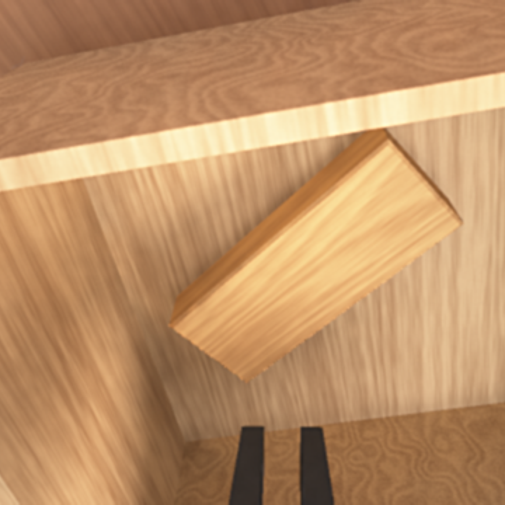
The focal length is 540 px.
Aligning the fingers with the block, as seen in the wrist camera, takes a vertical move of 0.038 meters up.
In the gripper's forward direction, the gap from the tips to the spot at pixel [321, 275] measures 0.031 meters.
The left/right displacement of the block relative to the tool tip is 0.009 meters to the right.
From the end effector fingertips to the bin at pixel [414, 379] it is 0.073 meters.
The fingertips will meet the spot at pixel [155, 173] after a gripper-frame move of 0.037 meters to the left, 0.056 meters up and 0.048 meters forward.
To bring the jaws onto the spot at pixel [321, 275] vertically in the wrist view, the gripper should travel 0.032 meters up.
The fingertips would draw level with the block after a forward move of 0.031 meters.
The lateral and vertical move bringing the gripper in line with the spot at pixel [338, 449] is 0.020 meters to the right and 0.047 meters down.
